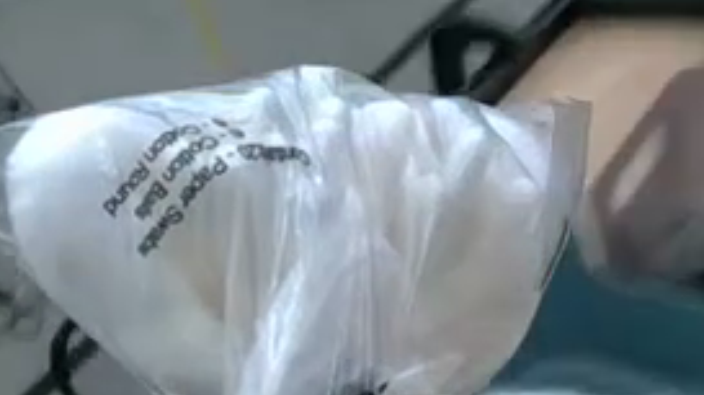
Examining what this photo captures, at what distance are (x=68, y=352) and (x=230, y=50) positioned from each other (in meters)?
1.305

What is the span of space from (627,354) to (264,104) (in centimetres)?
33.0

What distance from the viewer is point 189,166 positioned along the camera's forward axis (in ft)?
0.316

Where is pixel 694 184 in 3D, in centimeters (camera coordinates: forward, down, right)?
(46.0, -0.4, 16.7)

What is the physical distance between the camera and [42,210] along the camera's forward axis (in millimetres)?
97

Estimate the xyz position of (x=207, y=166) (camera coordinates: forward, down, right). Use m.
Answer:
(0.096, -0.004, -0.017)

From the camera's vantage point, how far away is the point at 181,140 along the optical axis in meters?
0.098

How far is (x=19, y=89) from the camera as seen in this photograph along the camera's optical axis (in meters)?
2.894

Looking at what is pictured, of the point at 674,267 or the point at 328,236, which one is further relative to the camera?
the point at 674,267

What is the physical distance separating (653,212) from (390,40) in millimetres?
2195

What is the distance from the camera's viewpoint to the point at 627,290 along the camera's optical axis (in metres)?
0.390

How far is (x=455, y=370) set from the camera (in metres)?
0.116

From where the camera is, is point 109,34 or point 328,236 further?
point 109,34

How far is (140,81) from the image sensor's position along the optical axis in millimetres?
2687

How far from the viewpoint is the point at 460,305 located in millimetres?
114

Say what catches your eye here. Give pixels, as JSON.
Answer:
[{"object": "clear-wrapped white packet", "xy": [259, 236]}]

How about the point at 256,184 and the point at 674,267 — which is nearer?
the point at 256,184

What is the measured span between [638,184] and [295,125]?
1.181ft
